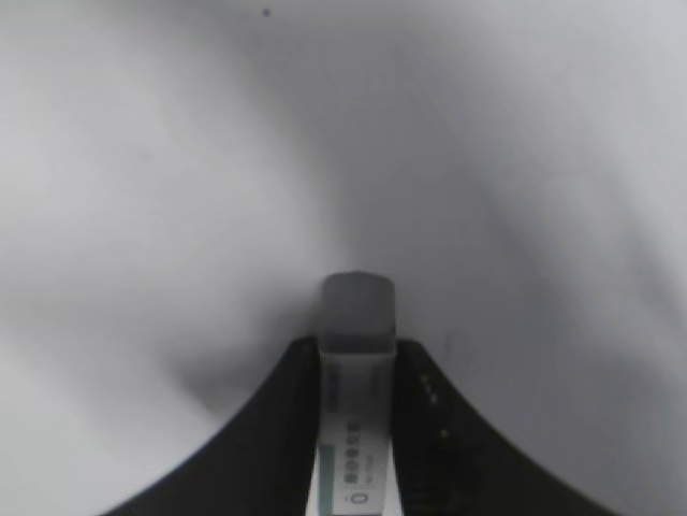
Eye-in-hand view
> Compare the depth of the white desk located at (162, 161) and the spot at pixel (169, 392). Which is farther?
the spot at pixel (169, 392)
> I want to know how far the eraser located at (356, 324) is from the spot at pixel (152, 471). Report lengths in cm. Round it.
approx. 7cm
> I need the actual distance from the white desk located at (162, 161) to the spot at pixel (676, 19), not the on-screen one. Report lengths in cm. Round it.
approx. 10cm
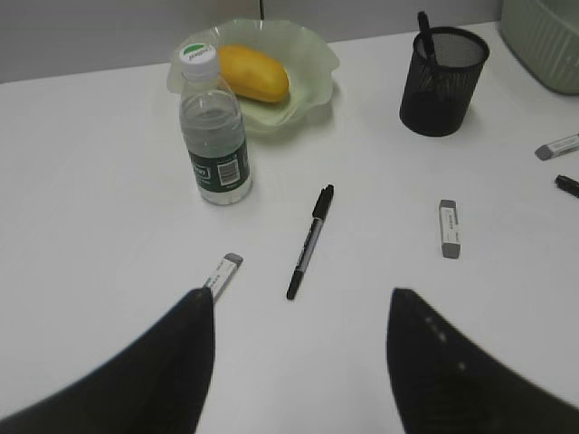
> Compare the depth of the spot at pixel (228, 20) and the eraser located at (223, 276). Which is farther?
the spot at pixel (228, 20)
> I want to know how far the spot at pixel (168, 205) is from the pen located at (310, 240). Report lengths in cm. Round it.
approx. 16cm
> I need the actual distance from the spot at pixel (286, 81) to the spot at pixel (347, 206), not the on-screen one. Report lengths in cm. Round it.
approx. 19cm
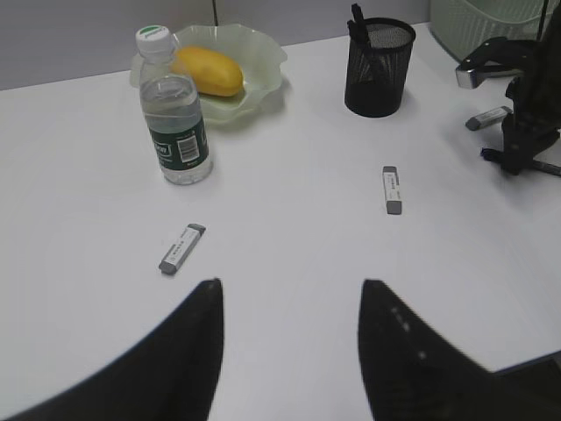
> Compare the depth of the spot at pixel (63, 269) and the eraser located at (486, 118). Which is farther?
the eraser located at (486, 118)
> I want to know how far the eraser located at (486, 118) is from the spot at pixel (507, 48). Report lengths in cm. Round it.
approx. 16cm
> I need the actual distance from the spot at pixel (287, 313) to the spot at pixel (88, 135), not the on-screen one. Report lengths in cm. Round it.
approx. 37cm
